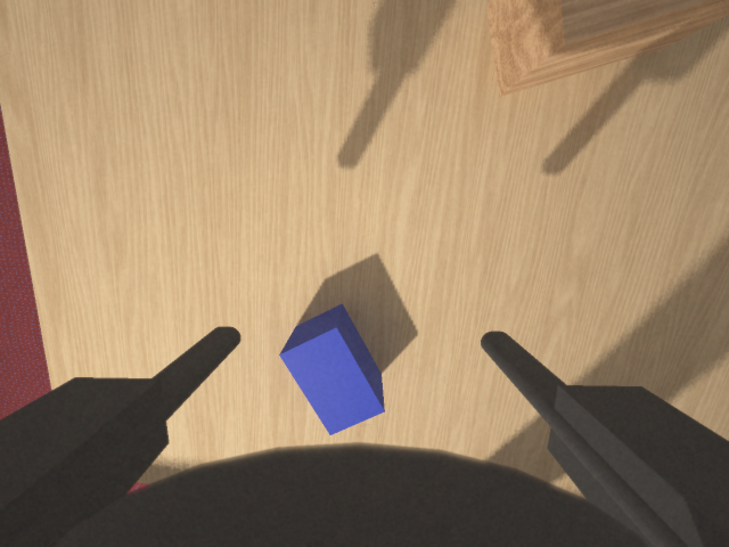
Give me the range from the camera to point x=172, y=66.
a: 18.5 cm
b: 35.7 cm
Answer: a
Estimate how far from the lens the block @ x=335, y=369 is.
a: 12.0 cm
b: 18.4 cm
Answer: b
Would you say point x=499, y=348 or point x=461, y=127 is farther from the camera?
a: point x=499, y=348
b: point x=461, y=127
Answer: b
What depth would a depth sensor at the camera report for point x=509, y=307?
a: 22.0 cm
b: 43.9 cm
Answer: a
